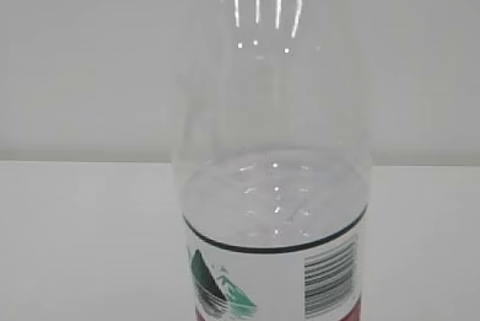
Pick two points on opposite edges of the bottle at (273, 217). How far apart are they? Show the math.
Real span ≈ 5.6 cm
Opposite edges: (183, 217), (362, 217)
Span in the image = 362 - 183 = 179 px
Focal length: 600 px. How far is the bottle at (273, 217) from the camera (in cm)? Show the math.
Distance from the camera = focal length · real span / span in the image = 600 · 5.6 / 179 = 18.8 cm
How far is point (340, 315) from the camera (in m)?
0.203
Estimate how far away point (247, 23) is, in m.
0.433
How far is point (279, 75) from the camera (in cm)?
45.1
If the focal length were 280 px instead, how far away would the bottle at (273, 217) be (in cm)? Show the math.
Distance from the camera = focal length · real span / span in the image = 280 · 5.6 / 179 = 8.8 cm
